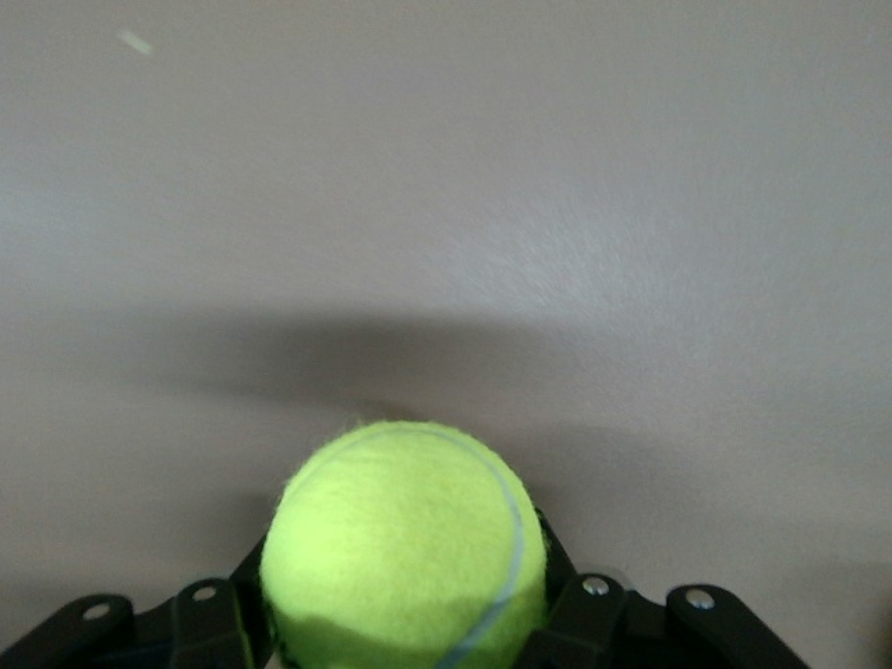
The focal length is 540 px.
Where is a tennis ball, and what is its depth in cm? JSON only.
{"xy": [404, 558], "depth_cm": 10.7}
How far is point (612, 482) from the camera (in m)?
0.19
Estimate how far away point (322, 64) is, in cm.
19.2
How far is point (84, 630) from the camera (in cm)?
9.8
